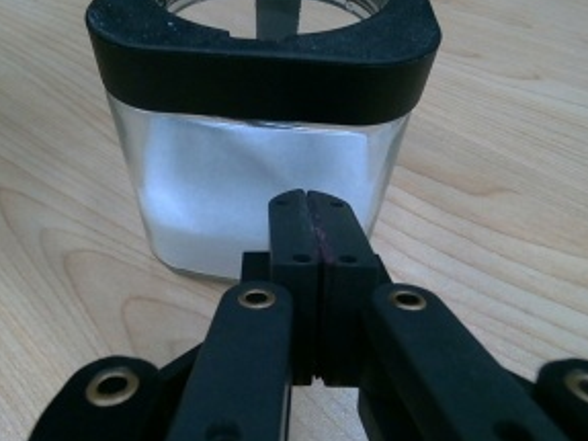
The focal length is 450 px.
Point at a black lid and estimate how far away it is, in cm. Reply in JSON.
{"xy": [343, 74], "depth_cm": 8.3}
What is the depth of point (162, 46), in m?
0.08
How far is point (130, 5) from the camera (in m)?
0.09
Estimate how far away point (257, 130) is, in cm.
9.7
